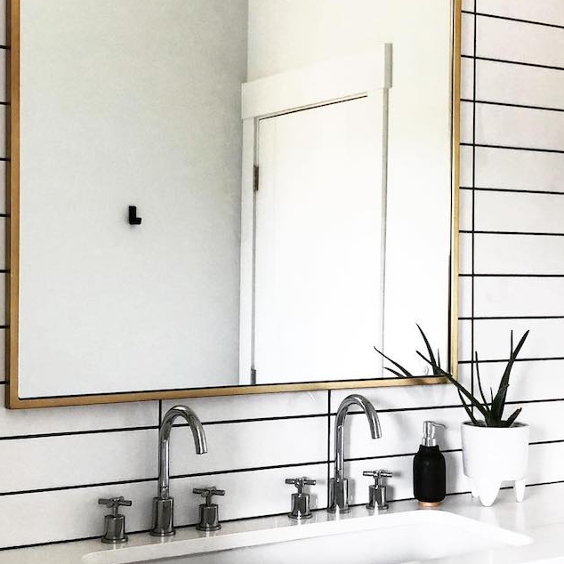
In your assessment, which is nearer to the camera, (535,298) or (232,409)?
(232,409)

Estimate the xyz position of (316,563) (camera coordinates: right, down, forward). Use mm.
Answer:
(65, 530, 1965)

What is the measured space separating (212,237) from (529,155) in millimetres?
821

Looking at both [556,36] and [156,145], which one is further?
[556,36]

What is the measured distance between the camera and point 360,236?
213 centimetres

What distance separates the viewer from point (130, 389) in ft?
6.22

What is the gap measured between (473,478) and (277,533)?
1.45ft

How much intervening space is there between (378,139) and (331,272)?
11.8 inches

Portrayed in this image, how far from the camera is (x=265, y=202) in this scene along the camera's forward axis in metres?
2.03

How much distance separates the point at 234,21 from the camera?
1.99 metres

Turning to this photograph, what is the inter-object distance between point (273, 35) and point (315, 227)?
39cm

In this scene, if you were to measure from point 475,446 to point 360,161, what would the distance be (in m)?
0.63

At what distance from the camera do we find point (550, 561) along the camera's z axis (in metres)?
1.73

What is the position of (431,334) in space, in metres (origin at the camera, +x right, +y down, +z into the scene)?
(0.32, 0.11, 2.22)

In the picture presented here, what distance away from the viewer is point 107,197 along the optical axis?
1.87 m

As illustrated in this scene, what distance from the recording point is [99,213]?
1.86 meters

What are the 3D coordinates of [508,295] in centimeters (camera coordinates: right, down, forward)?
(51, 3, 233)

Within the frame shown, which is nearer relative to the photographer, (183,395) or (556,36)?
(183,395)

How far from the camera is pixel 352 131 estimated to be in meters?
2.14

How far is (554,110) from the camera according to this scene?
7.83 ft

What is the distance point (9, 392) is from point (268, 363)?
50 cm
